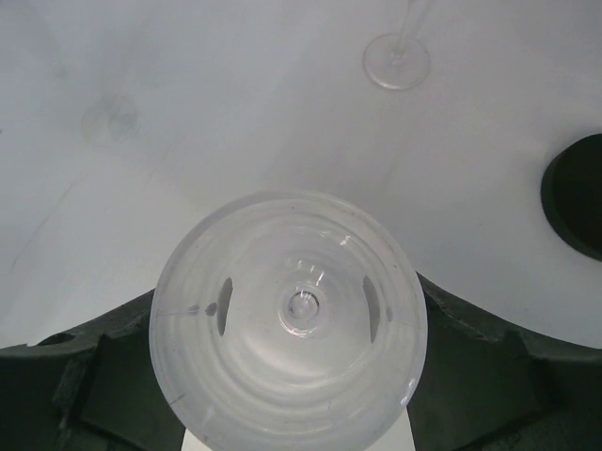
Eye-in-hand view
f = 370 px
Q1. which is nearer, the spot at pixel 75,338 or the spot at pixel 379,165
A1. The spot at pixel 75,338.

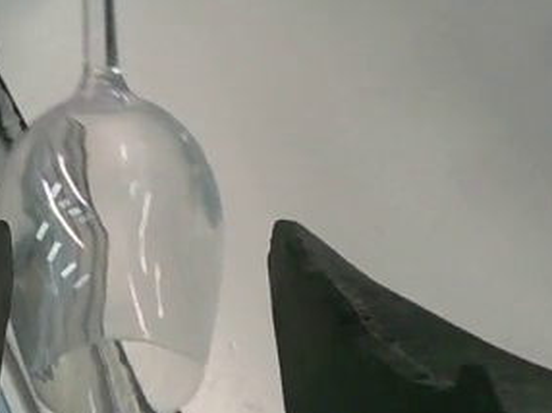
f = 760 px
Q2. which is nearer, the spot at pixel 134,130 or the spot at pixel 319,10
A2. The spot at pixel 134,130.

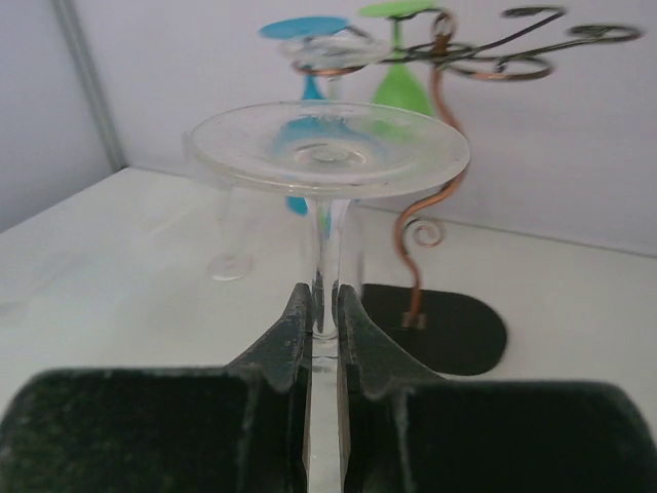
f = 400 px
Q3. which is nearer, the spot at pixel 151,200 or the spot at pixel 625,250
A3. The spot at pixel 625,250.

